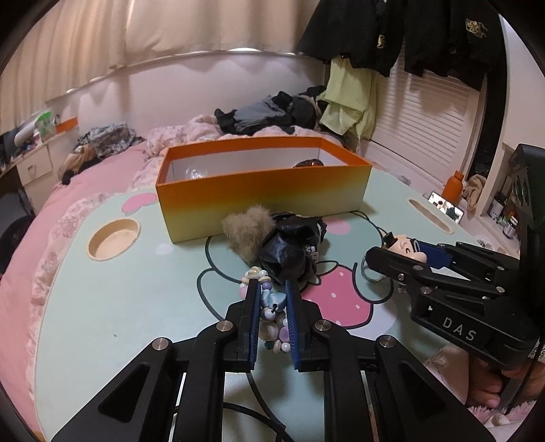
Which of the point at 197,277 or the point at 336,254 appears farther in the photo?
the point at 336,254

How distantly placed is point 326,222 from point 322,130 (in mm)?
1104

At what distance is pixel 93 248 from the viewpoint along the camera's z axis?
7.39 inches

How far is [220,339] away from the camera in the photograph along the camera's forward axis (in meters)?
0.066

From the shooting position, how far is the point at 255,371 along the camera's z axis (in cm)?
10.9

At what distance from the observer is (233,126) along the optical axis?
3.252ft

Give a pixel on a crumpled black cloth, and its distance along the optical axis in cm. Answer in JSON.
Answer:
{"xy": [289, 248], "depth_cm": 14.0}

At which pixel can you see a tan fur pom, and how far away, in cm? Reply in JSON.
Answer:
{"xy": [247, 234], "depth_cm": 15.8}

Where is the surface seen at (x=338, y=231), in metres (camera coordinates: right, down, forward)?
(0.073, 0.001, 0.225)

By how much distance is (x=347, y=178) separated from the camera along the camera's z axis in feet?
0.717

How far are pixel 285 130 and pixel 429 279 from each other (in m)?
1.085

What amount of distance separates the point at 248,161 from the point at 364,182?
0.535 ft

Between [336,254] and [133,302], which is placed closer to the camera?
[133,302]

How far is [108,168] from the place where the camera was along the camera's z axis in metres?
0.805

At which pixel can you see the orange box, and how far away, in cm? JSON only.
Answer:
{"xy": [262, 190], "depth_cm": 19.2}

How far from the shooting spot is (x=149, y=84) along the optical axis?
2.984 ft

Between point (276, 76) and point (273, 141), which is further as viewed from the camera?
point (276, 76)

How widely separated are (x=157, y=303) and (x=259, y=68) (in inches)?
57.48

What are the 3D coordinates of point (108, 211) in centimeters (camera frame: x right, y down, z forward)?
(-24.3, -2.9, 23.9)

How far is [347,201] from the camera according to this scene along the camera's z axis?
24.3cm
